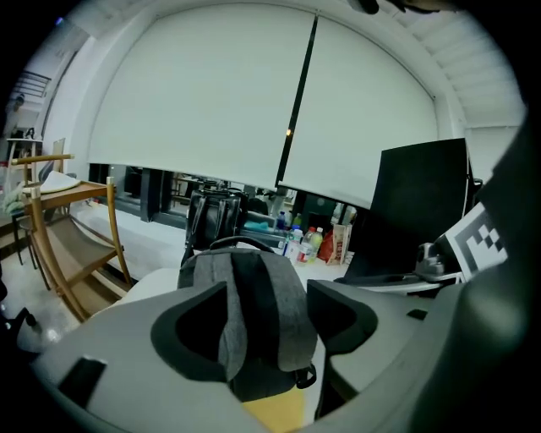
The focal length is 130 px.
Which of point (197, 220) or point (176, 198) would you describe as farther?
point (176, 198)

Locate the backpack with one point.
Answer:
(254, 339)

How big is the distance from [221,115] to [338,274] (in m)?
1.06

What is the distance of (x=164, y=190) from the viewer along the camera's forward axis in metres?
0.76

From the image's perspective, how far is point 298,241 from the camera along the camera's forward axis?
60.5 centimetres

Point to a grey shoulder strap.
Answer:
(254, 280)

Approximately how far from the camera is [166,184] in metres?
0.76

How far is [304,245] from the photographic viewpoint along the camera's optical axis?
638 millimetres

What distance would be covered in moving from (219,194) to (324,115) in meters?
0.70

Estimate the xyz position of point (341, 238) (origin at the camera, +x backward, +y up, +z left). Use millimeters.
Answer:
(-705, -130, -420)

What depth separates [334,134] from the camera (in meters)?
0.59

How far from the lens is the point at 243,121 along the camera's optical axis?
54.5 cm

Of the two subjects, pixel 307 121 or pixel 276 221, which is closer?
pixel 307 121

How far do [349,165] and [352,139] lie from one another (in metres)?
0.16

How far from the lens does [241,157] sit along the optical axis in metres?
0.59

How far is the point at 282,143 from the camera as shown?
1.928 feet

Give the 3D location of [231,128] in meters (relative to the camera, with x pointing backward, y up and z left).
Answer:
(-0.549, 0.443, 0.199)

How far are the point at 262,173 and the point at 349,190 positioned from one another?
1.685 ft

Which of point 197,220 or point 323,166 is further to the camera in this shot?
point 323,166
